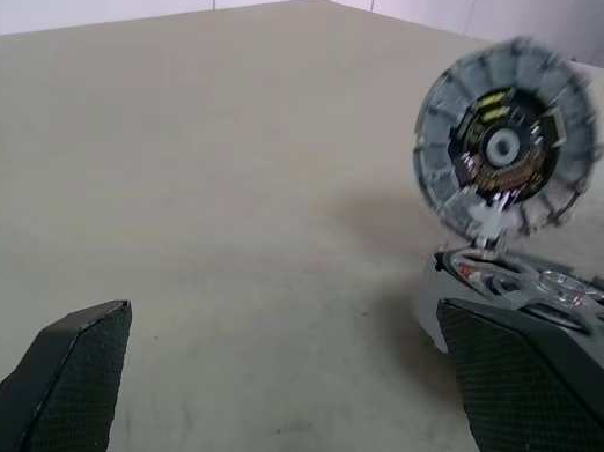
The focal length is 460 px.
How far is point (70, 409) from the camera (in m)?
0.069
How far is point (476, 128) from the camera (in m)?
0.185
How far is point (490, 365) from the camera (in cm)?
8.3
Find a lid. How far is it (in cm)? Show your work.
Position in the image: (505, 153)
Endpoints: (477, 52), (533, 232)
Size in pixels = sqrt((533 - 477)^2 + (232 - 52)^2) = 189 px
True size ≈ 7.6 cm
Depth = focal length * true size / size in pixels = 460 * 7.6 / 189 = 18.5 cm
